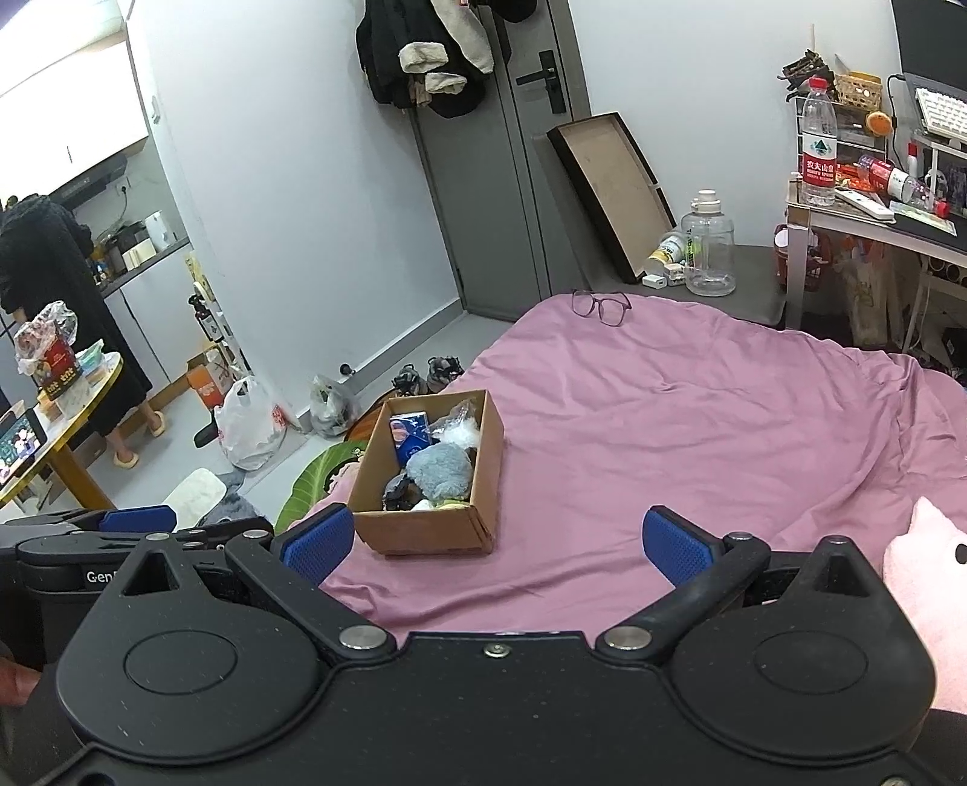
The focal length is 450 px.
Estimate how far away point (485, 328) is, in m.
1.899
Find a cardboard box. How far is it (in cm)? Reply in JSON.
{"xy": [468, 530], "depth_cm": 47.0}
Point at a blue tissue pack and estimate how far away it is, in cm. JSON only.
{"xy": [411, 429], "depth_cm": 61.2}
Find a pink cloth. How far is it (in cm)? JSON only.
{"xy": [787, 438], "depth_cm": 49.9}
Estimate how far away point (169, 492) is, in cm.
145.1
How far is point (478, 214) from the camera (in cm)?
165.5
